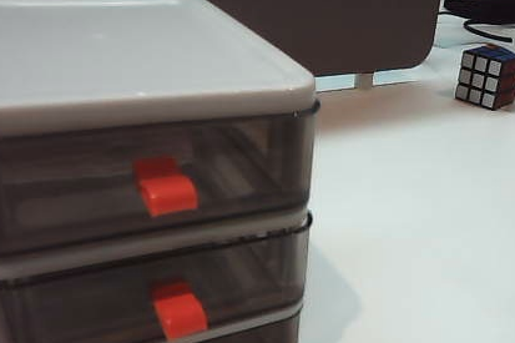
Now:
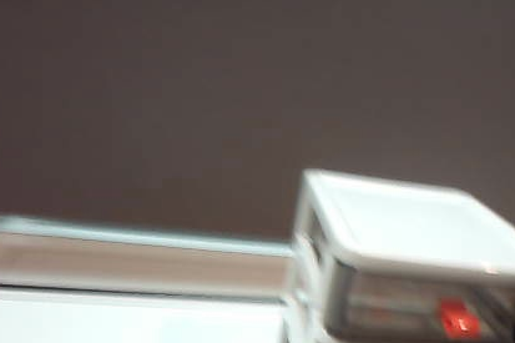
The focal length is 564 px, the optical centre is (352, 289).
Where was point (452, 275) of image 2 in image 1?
[126, 117]
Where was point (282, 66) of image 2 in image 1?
out of view
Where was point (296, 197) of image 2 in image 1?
hidden
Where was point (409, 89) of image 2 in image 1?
out of view
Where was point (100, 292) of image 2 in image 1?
out of view
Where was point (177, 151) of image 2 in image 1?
out of view
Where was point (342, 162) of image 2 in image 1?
out of view
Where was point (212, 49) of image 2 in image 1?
out of view
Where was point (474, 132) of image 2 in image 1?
out of view
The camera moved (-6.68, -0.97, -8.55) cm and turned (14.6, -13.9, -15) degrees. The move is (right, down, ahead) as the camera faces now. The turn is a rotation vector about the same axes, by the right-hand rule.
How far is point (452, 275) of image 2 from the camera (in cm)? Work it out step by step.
In image 1: (126, 117)
Lens distortion: small
Corrected for the turn = (126, 117) rotated by (-14.6, 13.9, 15) degrees = (308, 240)
Parallax in x = 308 - 452 = -144 px
Pixels from centre = 308 - 352 = -44 px
Depth = (focal length * move right - pixels from centre * move ahead) / parallax = (564 * (-6.68) - (-44) * (-8.55)) / (-144) = (-3767.52 - 376.2) / (-144) = -4143.72 / (-144) = 28.8 cm
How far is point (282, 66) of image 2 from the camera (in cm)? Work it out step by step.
In image 1: out of view, so can't triangulate
Depth ≈ 56.8 cm
